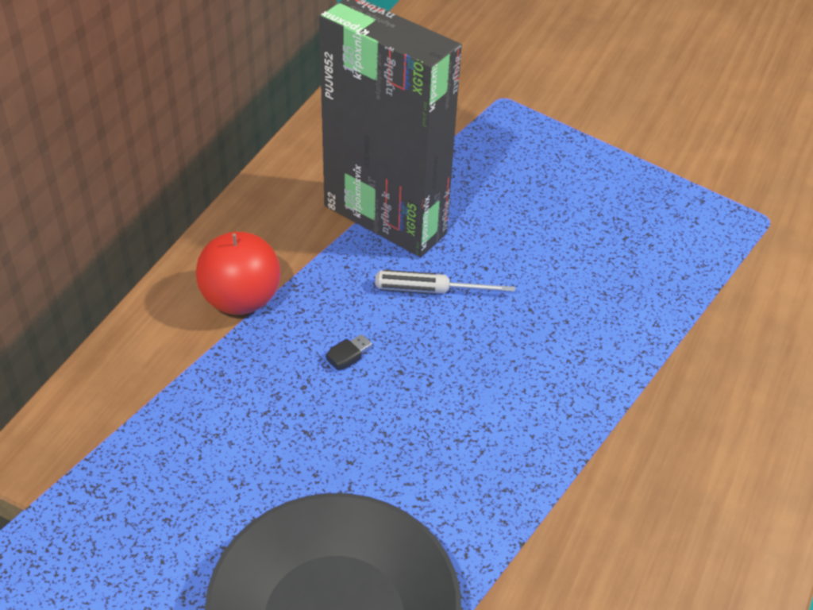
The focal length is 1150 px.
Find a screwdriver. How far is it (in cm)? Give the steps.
Pixel: (424, 283)
Edge pixels: (375, 279), (515, 289)
Size in pixels = √((515 - 375)² + (289 - 279)²) = 140 px
Real size ≈ 10.4 cm
Distance from the camera = focal length · real size / size in pixels = 1150 · 10.4 / 140 = 85.4 cm
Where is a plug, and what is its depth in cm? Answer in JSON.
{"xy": [348, 352], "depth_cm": 81.3}
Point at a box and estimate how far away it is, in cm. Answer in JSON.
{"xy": [387, 122], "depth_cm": 82.3}
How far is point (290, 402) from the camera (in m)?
0.793
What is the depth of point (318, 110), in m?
1.018
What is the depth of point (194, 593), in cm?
69.2
